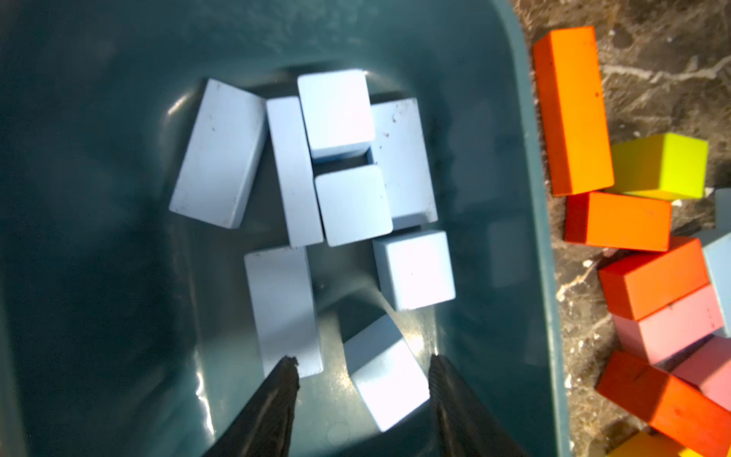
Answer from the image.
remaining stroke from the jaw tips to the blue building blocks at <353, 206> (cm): 4
